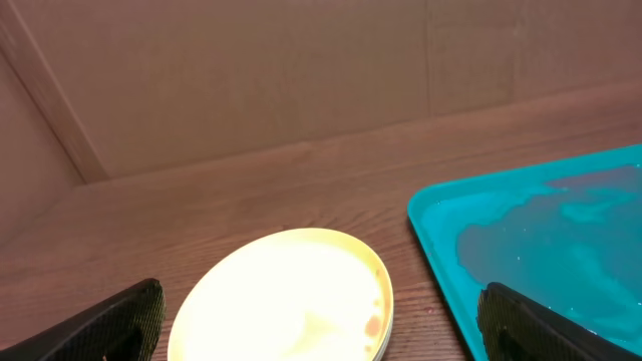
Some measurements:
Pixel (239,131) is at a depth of 0.62 m.
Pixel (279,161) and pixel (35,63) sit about 0.47 m from each other.
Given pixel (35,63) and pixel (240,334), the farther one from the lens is pixel (35,63).
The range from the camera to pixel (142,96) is 0.59 m.
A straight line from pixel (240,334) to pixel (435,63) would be 0.51 m long.
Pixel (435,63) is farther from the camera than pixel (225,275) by 0.24 m.
